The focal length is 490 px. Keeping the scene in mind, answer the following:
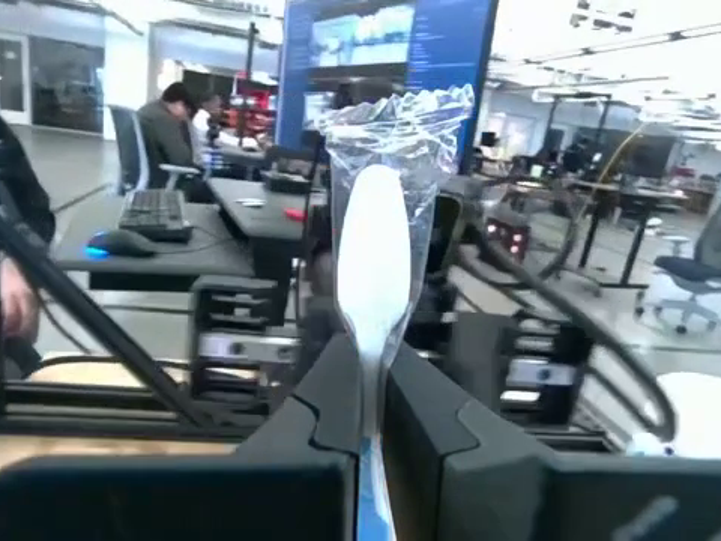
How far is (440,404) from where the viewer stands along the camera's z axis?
7.3cm

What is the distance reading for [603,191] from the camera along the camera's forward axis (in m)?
4.76

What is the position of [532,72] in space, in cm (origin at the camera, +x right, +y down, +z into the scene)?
(161.9, -187.7, 476.6)

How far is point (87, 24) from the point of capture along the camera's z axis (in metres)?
4.15

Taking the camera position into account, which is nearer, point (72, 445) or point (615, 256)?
point (72, 445)

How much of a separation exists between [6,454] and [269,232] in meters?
0.57

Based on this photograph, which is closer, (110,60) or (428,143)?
(428,143)

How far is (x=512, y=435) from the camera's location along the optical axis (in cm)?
6.5

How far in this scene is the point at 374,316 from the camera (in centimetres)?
9.8

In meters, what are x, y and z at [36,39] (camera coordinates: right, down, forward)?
(-2.918, -2.081, 4.118)

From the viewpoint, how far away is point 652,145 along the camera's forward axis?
442.9 centimetres

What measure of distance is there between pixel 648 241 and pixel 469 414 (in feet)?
18.61

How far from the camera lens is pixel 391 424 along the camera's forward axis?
0.08m

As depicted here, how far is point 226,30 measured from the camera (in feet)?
14.03

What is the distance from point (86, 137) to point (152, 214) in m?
4.19

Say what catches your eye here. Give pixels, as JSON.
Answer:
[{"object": "brush", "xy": [367, 394]}, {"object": "clear wrapper", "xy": [373, 257]}]

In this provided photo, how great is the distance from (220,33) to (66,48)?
4.615ft
